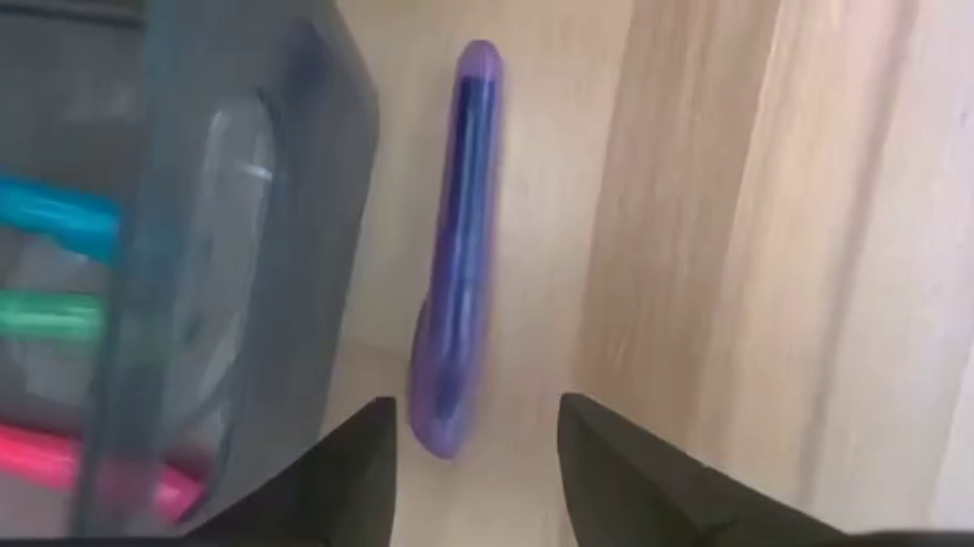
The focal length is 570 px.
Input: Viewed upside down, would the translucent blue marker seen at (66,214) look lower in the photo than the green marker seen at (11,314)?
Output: yes
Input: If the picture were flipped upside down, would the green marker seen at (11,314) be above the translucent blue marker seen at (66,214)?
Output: yes
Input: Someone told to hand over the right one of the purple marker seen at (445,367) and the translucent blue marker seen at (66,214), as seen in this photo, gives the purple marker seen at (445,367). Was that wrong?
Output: no
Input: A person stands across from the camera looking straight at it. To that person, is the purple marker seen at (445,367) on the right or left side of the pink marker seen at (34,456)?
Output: left
